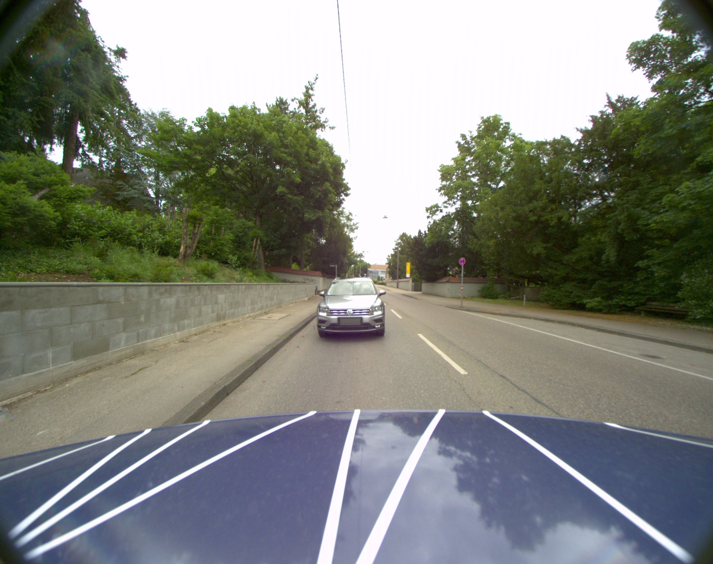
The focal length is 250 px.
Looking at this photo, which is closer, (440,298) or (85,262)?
(85,262)

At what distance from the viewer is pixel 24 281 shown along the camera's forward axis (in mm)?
4395

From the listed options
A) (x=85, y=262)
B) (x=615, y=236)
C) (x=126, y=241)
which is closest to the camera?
(x=85, y=262)

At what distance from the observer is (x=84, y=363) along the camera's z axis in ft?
11.7

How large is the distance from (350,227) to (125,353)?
3494cm

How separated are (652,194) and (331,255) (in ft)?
71.5

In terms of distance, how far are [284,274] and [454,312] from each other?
16.6 m

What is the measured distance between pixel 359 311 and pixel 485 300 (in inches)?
741

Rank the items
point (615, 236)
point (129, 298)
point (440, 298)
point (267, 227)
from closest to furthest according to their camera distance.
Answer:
point (129, 298) → point (615, 236) → point (267, 227) → point (440, 298)

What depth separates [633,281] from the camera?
1186 centimetres

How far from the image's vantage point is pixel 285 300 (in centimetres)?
1351

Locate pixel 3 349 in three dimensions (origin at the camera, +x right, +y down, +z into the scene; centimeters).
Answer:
(-388, 70, 275)

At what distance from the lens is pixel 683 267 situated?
1039 centimetres

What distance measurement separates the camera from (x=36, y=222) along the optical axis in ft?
14.5

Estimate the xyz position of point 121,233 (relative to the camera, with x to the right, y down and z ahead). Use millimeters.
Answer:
(-7549, -1625, 8014)

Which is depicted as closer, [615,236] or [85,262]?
[85,262]

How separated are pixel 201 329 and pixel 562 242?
17836 millimetres

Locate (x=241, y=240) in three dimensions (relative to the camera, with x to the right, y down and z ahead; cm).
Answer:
(-632, -243, 1365)

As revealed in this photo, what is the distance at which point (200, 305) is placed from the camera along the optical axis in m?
6.19

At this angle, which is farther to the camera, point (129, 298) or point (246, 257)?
point (246, 257)

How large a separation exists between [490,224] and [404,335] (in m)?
10.0

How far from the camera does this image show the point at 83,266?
18.1 ft

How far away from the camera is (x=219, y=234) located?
11632 mm
